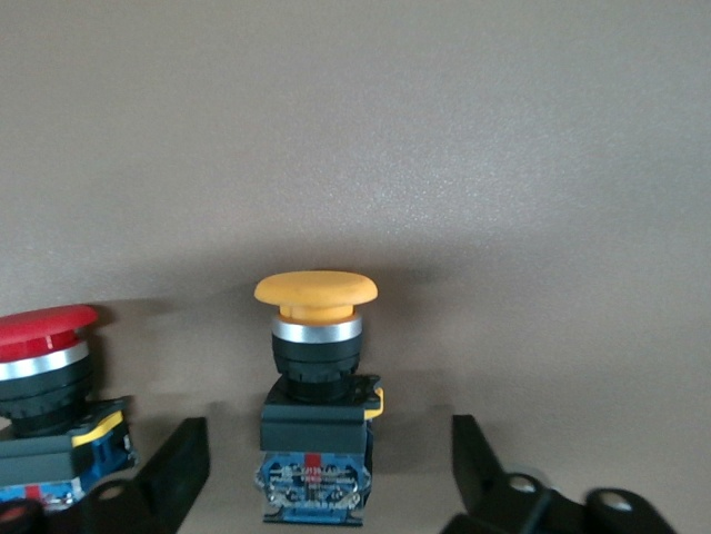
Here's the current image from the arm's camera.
Q1. How far is the yellow button at [317, 384] from where the picture was taken, in cm? Reply in plain English.
A1. The camera is separated from the yellow button at [317, 384] by 13.8 cm.

Q2. up or down in the cam view to aim at the yellow button at [317, 384]
Reply in plain English.
A2. The gripper, to aim squarely at the yellow button at [317, 384], must move in the image up.

